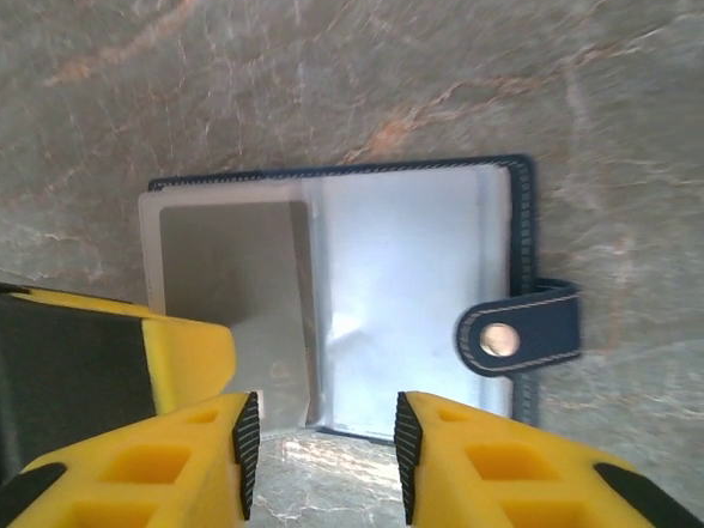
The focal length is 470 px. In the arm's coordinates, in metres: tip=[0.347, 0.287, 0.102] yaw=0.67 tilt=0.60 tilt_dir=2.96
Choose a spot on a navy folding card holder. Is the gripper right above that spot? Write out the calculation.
Navy folding card holder: pixel (411, 287)
Going straight down, the gripper lands at: (414, 335)
Gap right in the image ≈ -0.001 m
Gap up in the image ≈ 0.016 m
Image right, in the arm's axes = (cos(yaw), sin(yaw)) = (cos(0.67), sin(0.67)) = (0.784, 0.621)
Image up, in the arm's axes = (-sin(yaw), cos(yaw)) = (-0.621, 0.784)
Move = gap right × image right + gap up × image up = -0.001 × (0.784, 0.621) + 0.016 × (-0.621, 0.784) = (-0.011, 0.012) m
Goal = tip + move = (0.347, 0.287) + (-0.011, 0.012) = (0.336, 0.299) m
Length of the move = √((-0.011)² + 0.012²) = 0.016 m
Lined up (within 0.02 m)? 0.016 < 0.02, so yes
